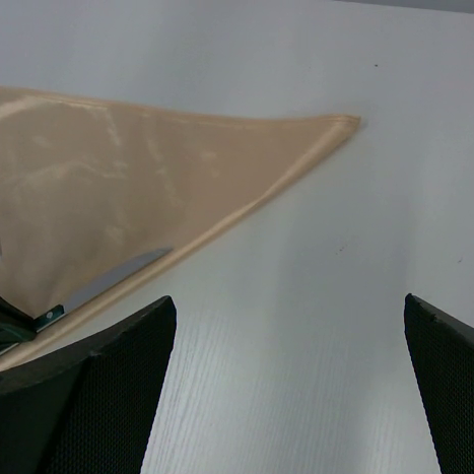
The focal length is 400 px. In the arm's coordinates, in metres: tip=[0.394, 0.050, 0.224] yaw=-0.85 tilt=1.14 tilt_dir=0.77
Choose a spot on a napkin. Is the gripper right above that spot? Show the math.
Napkin: at (122, 173)
Going straight down, the gripper lands at: (316, 332)
Error right in the picture ≈ -0.199 m
Error up in the picture ≈ 0.166 m
Picture right, in the arm's axes = (cos(yaw), sin(yaw)) = (cos(-0.85), sin(-0.85)) = (0.660, -0.751)
Picture up, in the arm's axes = (-sin(yaw), cos(yaw)) = (0.751, 0.660)
Move = error right × picture right + error up × picture up = -0.199 × (0.660, -0.751) + 0.166 × (0.751, 0.660) = (-0.007, 0.259) m
Goal = tip + move = (0.394, 0.050) + (-0.007, 0.259) = (0.387, 0.309) m
Length of the move = √((-0.007)² + 0.259²) = 0.259 m
Lined up (within 0.02 m)? 0.259 ≥ 0.02, so no
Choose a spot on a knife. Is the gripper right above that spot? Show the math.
Knife: at (112, 275)
Going straight down, the gripper lands at: (316, 332)
Error right in the picture ≈ -0.198 m
Error up in the picture ≈ 0.057 m
Picture right, in the arm's axes = (cos(yaw), sin(yaw)) = (cos(-0.85), sin(-0.85)) = (0.660, -0.751)
Picture up, in the arm's axes = (-sin(yaw), cos(yaw)) = (0.751, 0.660)
Move = error right × picture right + error up × picture up = -0.198 × (0.660, -0.751) + 0.057 × (0.751, 0.660) = (-0.088, 0.186) m
Goal = tip + move = (0.394, 0.050) + (-0.088, 0.186) = (0.306, 0.236) m
Length of the move = √((-0.088)² + 0.186²) = 0.206 m
Lined up (within 0.02 m)? 0.206 ≥ 0.02, so no
